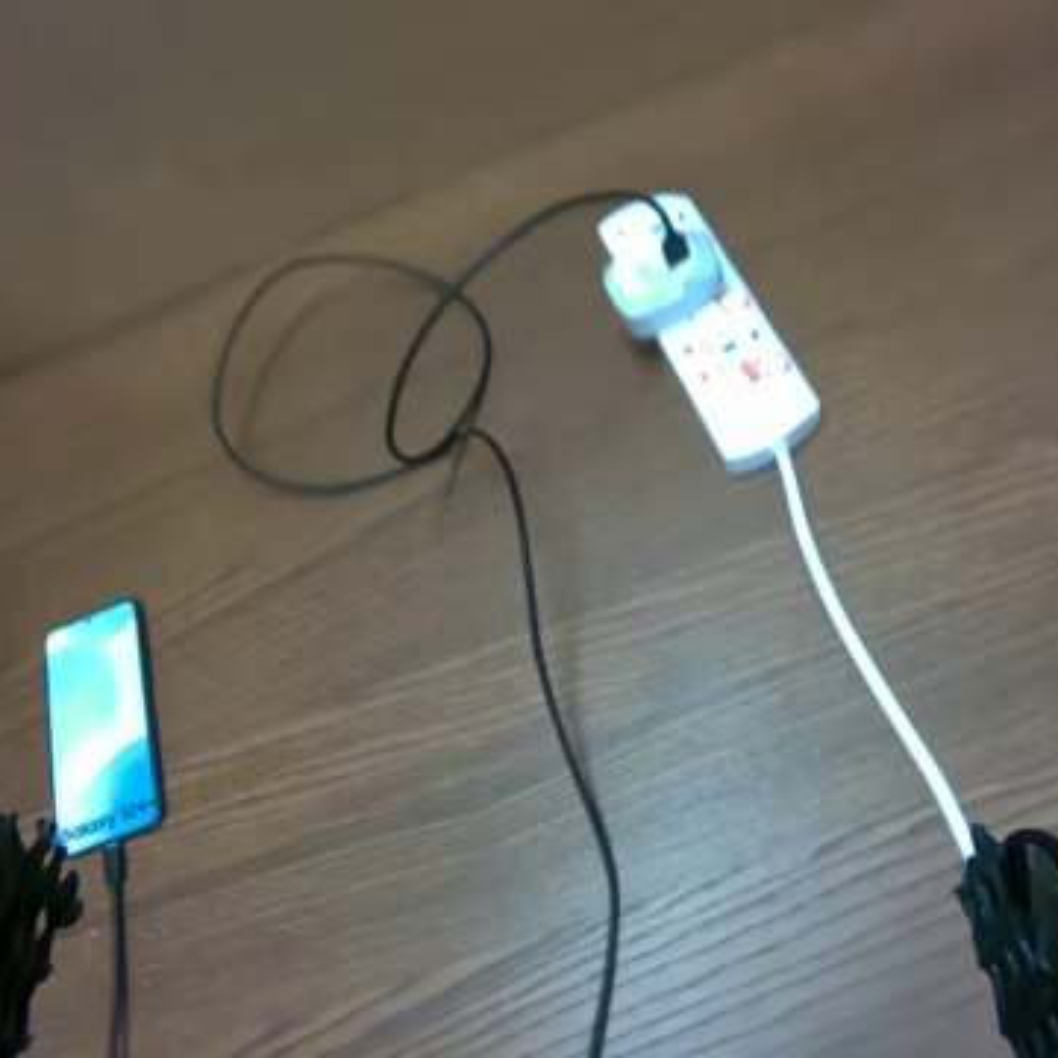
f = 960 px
If the photo were rotated 90 degrees clockwise, which would be further left: the white power strip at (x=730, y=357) or the phone?
A) the phone B) the white power strip
=> A) the phone
Were the wrist camera rolled upside down about its lens axis, would the phone show up to the left or right of the white power strip?
A) left B) right
=> B) right
Taking horizontal pixel position as a number rising toward the right, does the phone score lower than the white power strip?
A) no B) yes
=> B) yes
Scanning upward from the bottom edge of the image, which of the phone or the white power strip do you hit last?
A) the phone B) the white power strip
=> B) the white power strip
